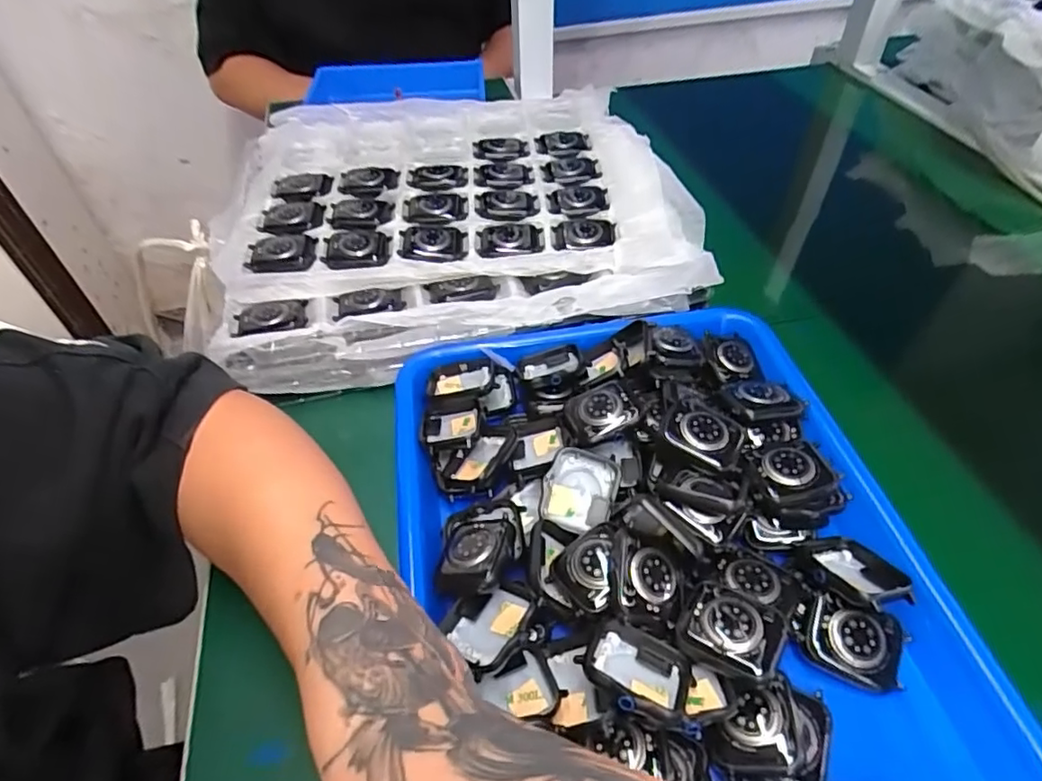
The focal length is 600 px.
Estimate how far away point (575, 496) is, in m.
0.315
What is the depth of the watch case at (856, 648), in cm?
27.3
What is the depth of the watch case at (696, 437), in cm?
31.9
